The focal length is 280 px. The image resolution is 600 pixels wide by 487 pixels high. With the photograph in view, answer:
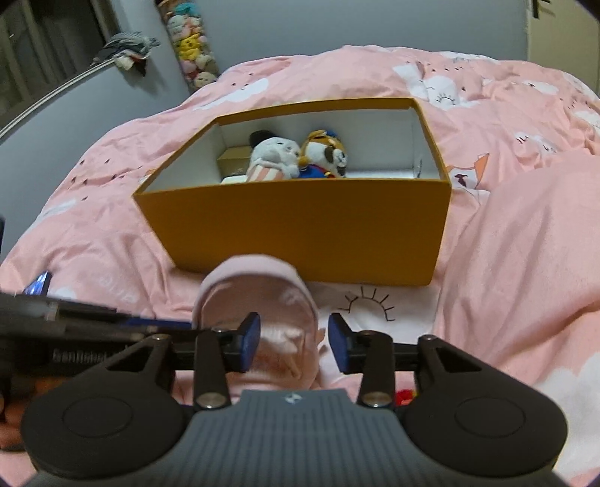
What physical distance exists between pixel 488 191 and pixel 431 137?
13.6 centimetres

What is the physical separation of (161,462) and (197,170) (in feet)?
1.228

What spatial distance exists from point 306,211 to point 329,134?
0.209m

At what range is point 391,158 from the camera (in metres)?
0.374

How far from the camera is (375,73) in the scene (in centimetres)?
45.3

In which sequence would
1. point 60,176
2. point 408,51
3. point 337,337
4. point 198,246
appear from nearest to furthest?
point 337,337, point 198,246, point 408,51, point 60,176

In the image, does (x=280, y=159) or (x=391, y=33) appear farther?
(x=391, y=33)

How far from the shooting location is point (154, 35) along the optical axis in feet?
4.484

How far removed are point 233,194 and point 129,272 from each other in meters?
0.169

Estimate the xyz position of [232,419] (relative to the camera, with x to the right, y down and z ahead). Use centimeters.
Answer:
(-1.3, 3.3, 4.8)

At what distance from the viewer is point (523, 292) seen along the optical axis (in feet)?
0.502

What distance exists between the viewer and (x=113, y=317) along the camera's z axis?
0.528ft

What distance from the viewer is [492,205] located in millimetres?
234

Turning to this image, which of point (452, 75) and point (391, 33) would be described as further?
point (391, 33)

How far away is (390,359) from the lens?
7.5cm

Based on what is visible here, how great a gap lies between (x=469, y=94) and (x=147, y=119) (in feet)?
2.656

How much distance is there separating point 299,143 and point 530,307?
1.169ft

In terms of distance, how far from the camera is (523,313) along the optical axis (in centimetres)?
14.3

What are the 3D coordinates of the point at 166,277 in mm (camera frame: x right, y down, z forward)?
(-157, 30, 317)

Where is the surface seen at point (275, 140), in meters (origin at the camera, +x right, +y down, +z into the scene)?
(-0.027, -0.152, 0.359)

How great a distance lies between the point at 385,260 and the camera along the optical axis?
0.767 ft

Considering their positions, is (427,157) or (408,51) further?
(408,51)

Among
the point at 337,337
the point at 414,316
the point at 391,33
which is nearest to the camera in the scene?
the point at 337,337
